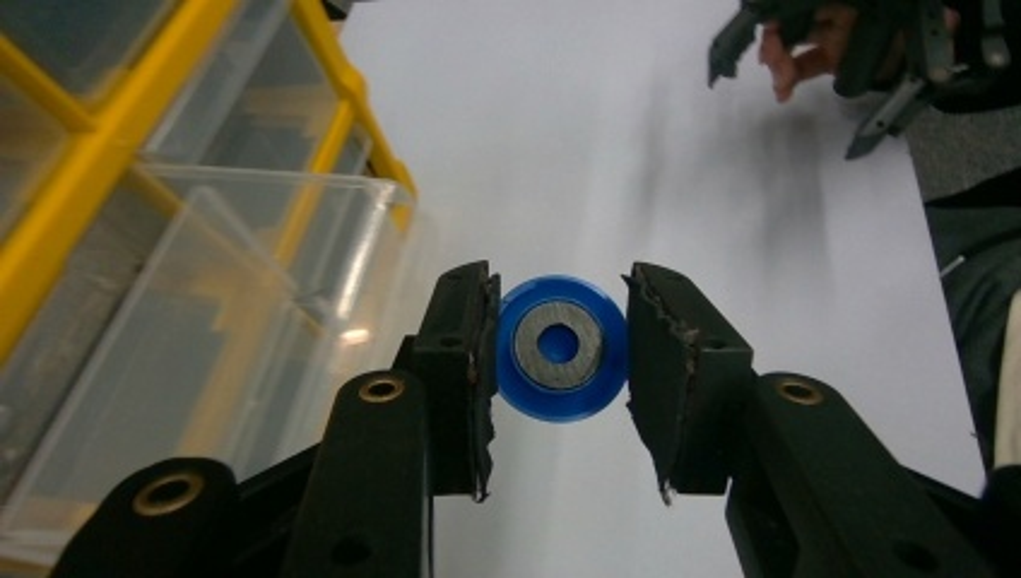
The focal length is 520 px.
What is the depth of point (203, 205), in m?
0.183
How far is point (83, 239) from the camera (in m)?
0.168
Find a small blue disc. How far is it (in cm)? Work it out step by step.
Position in the image: (557, 403)
Edge pixels: (562, 278), (562, 420)
Apparent size = 420 - 278 = 142 px
Physical size ≈ 2.4 cm
Distance from the camera = focal length · physical size / apparent size = 520 · 2.4 / 142 = 8.8 cm
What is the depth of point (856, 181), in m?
0.365
